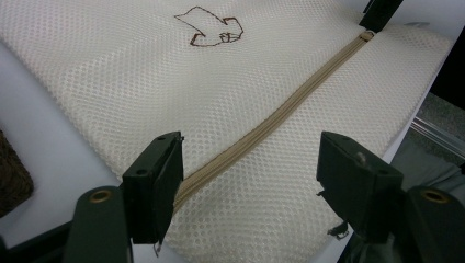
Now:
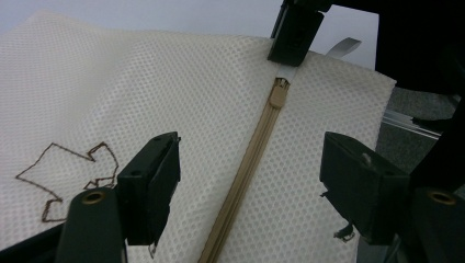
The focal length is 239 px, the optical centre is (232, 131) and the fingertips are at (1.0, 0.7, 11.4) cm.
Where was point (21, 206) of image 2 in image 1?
[179, 31]
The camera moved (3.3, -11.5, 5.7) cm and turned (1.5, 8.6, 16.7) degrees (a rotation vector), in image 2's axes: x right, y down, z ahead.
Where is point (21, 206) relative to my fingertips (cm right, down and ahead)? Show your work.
Match in image 1: (179, 31)
Lens distortion: small
Corrected for the turn = (179, 31) rotated by (-1.5, -8.6, -16.7) degrees = (114, 58)
Shift in y = 58 − 206 = -148 px
Pixels from centre = 58 − 131 = -73 px
Depth = (focal length × move down − pixels from centre × move ahead) / shift = (239 × (-11.5) − (-73) × 5.7) / (-148) = (-2748.5 − (-416.1)) / (-148) = -2332.4 / (-148) = 15.8 cm
Right of the camera ≈ -14.1 cm
Down from the camera ≈ 5.0 cm
From the fingertips = (right, down, depth) − fingertips = (-14.1, 5.0, 15.8) − (1.0, 0.7, 11.4) = (-15.1, 4.3, 4.4) cm
Between the fingers? no
